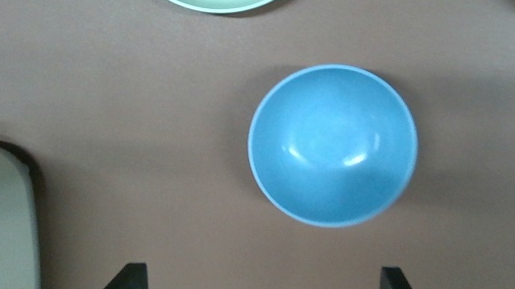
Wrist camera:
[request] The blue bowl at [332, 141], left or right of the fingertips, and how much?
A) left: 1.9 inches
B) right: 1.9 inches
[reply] B) right: 1.9 inches
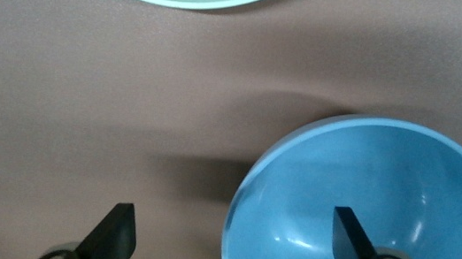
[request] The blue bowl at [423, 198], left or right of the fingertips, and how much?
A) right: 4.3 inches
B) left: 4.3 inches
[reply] A) right: 4.3 inches
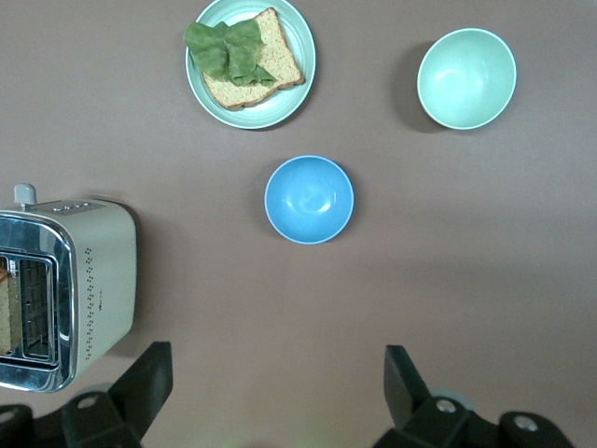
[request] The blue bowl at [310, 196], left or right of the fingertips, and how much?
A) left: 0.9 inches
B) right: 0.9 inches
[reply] B) right: 0.9 inches
